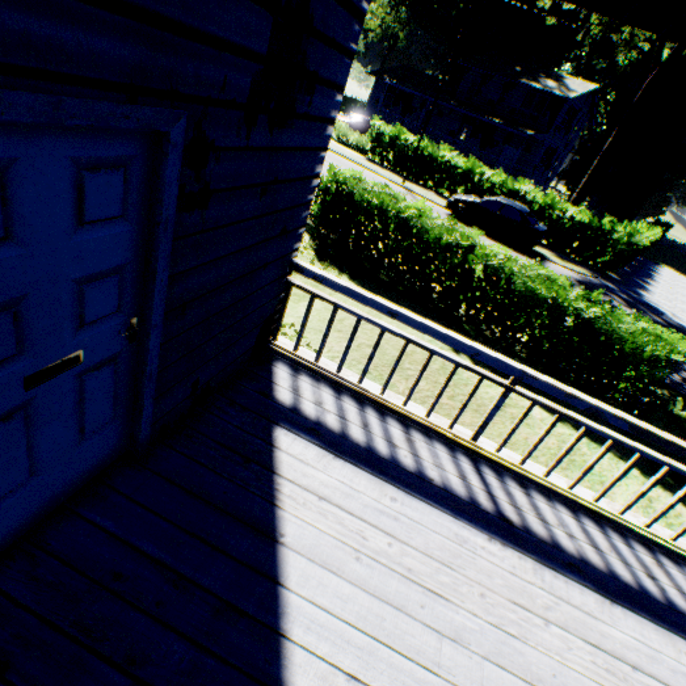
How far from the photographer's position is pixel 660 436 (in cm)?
359

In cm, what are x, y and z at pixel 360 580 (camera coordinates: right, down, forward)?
(12, 160, 275)

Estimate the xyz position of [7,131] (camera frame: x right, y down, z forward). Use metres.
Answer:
(-1.08, -0.68, 1.40)

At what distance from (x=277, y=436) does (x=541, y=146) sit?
145ft

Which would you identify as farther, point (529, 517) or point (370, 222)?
point (370, 222)

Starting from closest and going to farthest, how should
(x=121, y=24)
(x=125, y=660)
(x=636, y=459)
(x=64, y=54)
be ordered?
(x=64, y=54) → (x=121, y=24) → (x=125, y=660) → (x=636, y=459)

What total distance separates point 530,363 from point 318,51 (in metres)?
7.54

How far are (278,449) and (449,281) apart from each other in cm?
714

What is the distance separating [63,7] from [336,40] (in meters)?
2.16

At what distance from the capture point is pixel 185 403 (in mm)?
3353

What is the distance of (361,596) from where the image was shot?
2.66 m

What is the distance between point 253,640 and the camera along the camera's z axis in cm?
226

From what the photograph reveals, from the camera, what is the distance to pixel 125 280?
7.31 ft

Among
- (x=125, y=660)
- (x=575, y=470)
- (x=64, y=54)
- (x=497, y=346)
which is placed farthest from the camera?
(x=497, y=346)

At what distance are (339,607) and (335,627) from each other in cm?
12

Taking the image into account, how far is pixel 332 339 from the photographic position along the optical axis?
23.7 ft

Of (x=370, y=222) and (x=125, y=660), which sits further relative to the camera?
(x=370, y=222)

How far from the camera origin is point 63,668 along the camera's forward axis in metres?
1.92

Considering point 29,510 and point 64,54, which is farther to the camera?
point 29,510

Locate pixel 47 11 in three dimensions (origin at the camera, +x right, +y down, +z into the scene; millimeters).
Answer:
(-869, -975, 1294)

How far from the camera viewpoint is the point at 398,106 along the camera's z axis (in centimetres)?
4678

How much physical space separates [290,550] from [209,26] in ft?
9.56

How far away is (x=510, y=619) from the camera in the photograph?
286 centimetres
